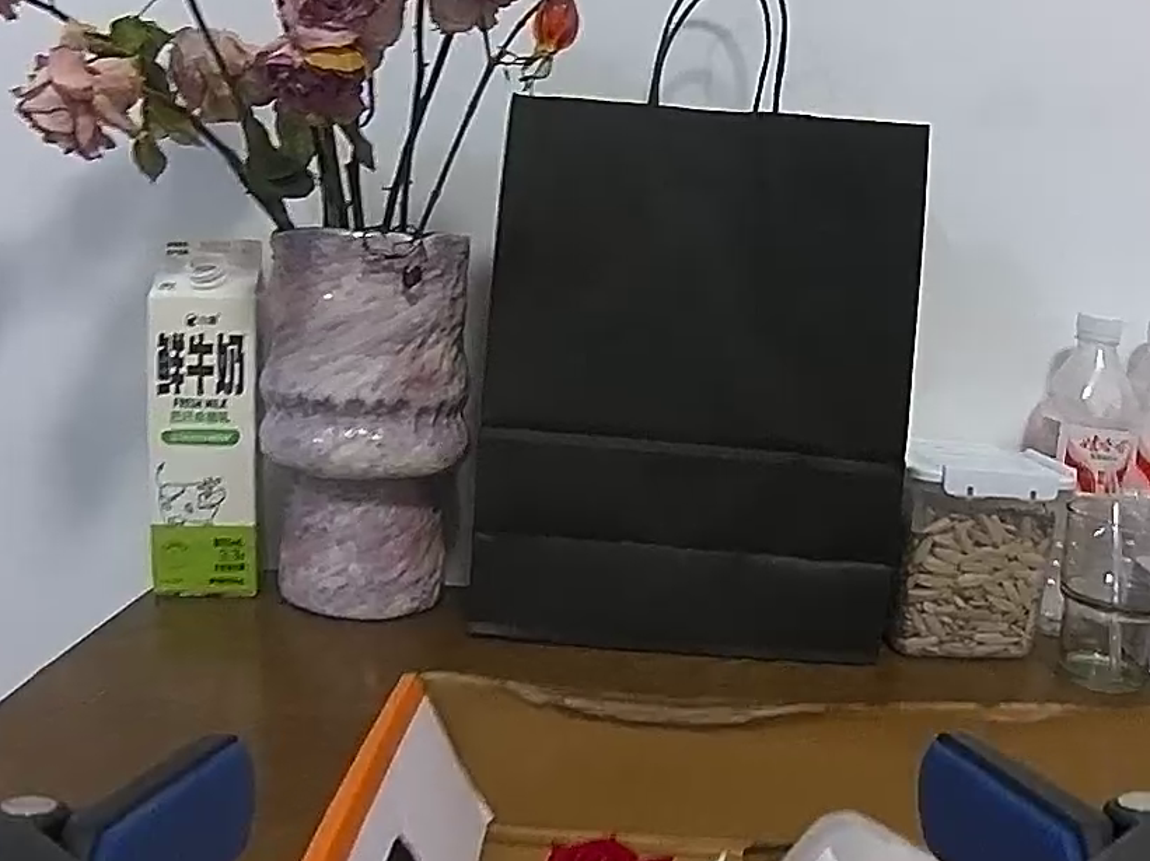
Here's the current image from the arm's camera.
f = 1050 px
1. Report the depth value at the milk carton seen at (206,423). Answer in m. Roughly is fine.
Approximately 0.64 m.
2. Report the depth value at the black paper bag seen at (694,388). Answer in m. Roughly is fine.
Approximately 0.61 m.
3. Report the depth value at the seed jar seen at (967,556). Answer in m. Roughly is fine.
Approximately 0.62 m.
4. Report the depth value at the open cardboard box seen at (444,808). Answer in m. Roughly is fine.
Approximately 0.36 m.
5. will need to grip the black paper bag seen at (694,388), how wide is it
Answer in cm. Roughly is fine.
Approximately 25 cm.
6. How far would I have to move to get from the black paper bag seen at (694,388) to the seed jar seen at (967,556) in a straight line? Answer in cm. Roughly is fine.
Approximately 20 cm.
